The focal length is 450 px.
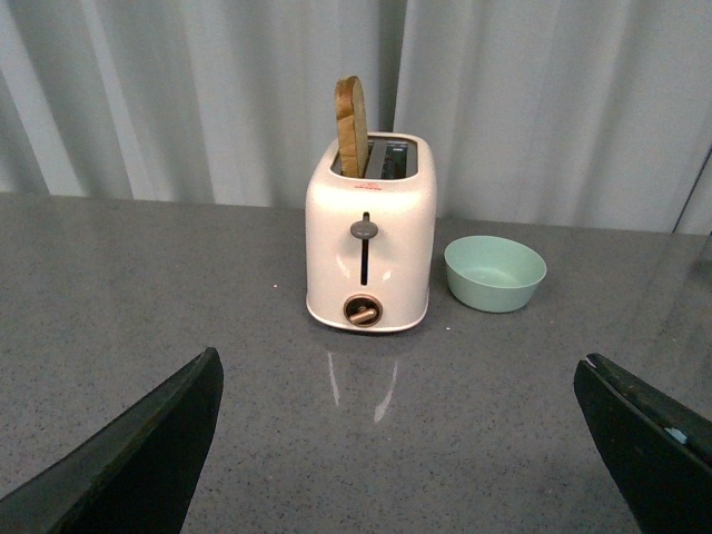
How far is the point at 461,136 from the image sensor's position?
2.205 feet

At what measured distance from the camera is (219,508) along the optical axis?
311 mm

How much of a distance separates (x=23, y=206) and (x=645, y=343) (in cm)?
94.8

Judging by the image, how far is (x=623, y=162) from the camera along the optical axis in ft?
2.178

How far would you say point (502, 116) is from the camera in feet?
2.101

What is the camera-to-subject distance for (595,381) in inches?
3.64

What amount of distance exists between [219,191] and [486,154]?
1.452 ft

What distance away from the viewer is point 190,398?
0.083 metres

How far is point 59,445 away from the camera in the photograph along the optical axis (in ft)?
1.159

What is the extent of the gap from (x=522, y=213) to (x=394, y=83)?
0.294m

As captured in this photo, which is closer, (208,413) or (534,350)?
(208,413)

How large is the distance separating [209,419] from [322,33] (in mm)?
606

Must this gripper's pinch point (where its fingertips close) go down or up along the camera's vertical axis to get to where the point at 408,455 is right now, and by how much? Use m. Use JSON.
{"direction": "down", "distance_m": 0.123}

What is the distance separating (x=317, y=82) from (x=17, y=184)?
23.36 inches

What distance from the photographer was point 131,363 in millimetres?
435

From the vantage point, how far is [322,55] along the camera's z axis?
1.978 ft

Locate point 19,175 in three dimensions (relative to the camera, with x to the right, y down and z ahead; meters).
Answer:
(-0.601, -0.176, 0.785)

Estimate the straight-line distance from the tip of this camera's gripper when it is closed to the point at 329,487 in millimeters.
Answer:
265

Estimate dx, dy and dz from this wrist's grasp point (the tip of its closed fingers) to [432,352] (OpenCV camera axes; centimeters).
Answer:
(7.0, 5.9, 35.5)

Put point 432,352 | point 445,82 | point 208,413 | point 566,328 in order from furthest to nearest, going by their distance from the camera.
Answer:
point 445,82
point 566,328
point 432,352
point 208,413

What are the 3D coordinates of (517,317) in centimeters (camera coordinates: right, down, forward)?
(18.7, 5.1, 51.0)

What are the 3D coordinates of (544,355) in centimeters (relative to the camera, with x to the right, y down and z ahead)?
(19.4, 8.4, 45.5)

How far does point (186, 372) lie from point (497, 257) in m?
0.543

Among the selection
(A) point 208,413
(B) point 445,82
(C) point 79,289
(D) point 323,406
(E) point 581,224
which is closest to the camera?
(A) point 208,413

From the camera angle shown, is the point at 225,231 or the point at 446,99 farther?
the point at 225,231

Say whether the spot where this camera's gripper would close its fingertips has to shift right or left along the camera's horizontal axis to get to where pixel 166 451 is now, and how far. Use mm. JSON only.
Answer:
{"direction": "left", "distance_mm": 42}

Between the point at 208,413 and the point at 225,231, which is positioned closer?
the point at 208,413
